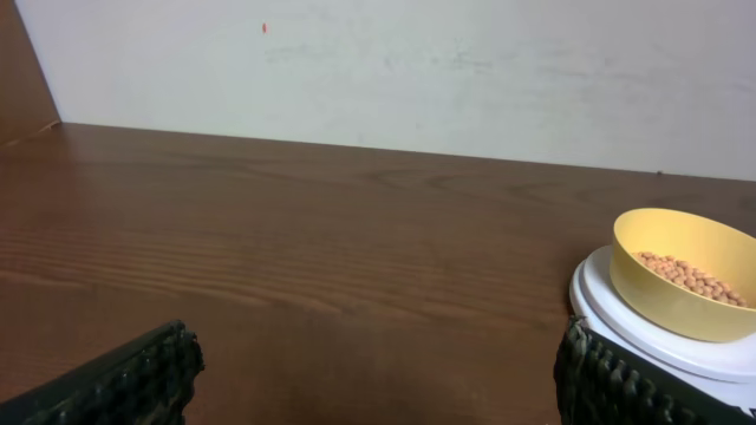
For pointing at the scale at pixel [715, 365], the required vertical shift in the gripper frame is down.
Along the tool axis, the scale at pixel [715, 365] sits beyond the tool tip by 12 cm.
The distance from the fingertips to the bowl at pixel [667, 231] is 34 cm.
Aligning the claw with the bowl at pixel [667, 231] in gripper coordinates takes 25 cm right and 9 cm down.
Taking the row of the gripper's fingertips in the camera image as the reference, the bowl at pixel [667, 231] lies above it.
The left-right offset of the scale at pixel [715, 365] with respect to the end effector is 23 cm right.
